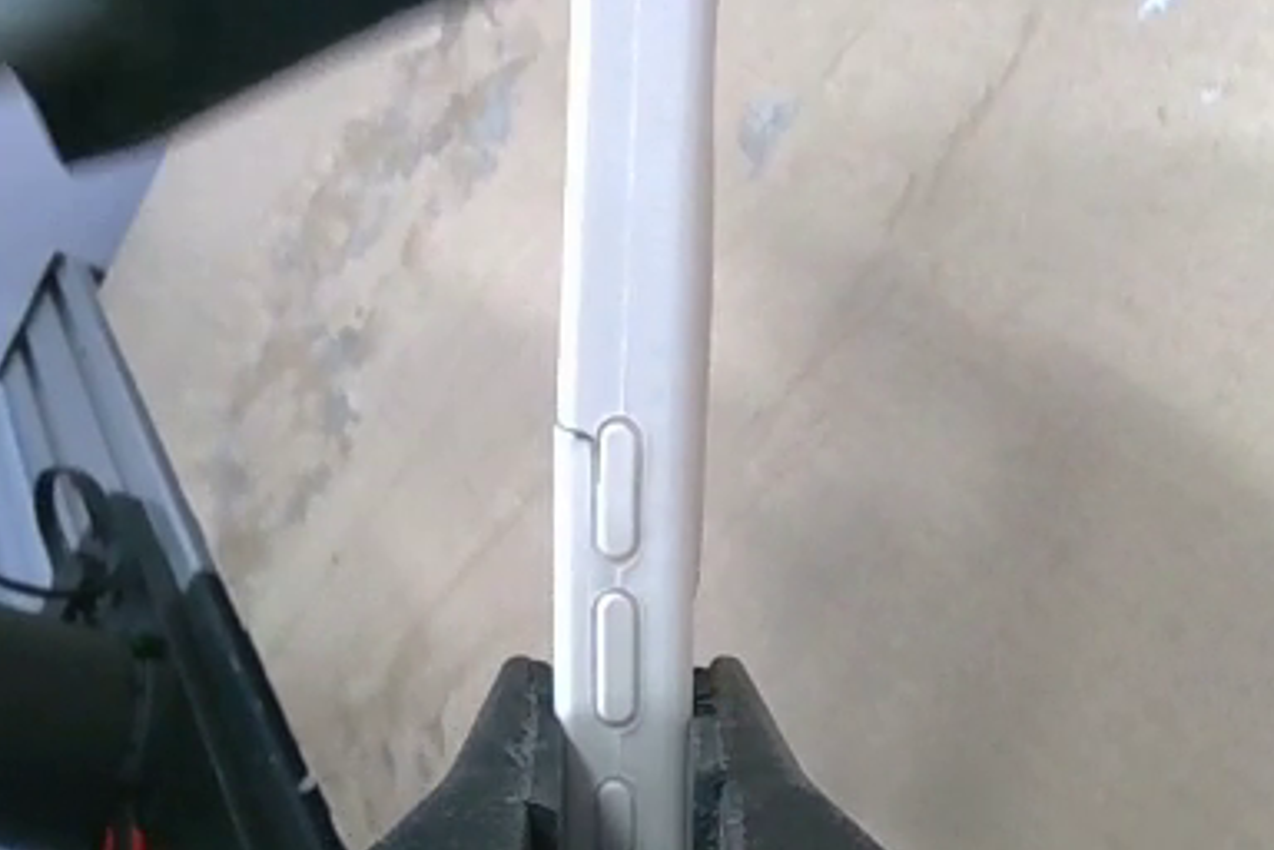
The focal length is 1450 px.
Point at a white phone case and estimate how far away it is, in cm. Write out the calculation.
Position in the image: (632, 303)
Edges: (559, 428), (705, 433)
Apparent span = sqrt((705 - 559)^2 + (433 - 428)^2) = 146 px
Physical span: about 1.2 cm
Depth = focal length * physical span / apparent span = 1450 * 1.2 / 146 = 11.9 cm
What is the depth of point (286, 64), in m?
0.19
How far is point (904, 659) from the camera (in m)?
0.22
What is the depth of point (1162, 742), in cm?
18.5
